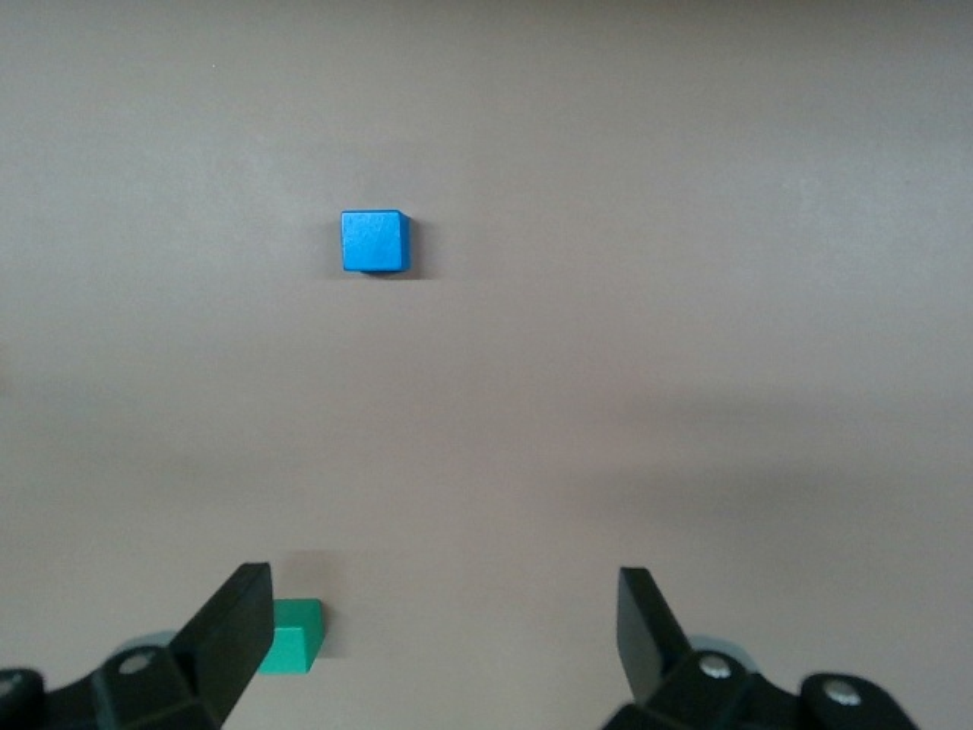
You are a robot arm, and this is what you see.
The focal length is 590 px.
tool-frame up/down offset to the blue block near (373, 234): up by 131 mm
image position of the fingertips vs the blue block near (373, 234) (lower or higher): lower
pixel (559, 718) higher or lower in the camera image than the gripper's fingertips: lower
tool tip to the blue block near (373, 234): 373 mm
